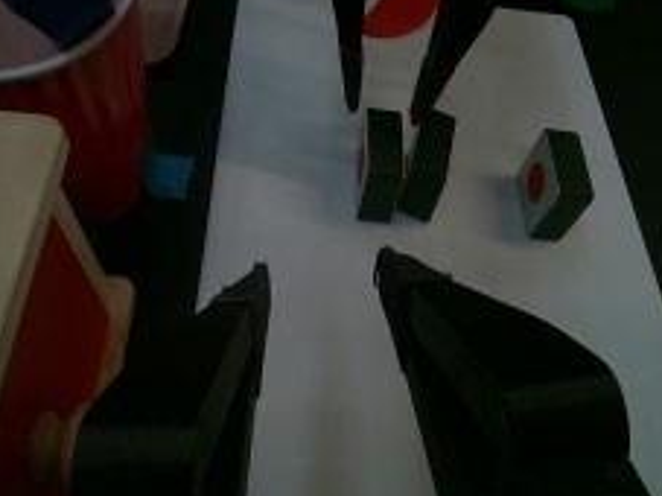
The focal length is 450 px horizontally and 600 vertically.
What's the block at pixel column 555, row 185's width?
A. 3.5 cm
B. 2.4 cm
A
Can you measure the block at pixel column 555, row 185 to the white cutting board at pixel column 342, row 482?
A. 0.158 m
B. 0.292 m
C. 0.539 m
A
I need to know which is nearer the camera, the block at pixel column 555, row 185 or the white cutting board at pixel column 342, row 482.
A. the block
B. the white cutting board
B
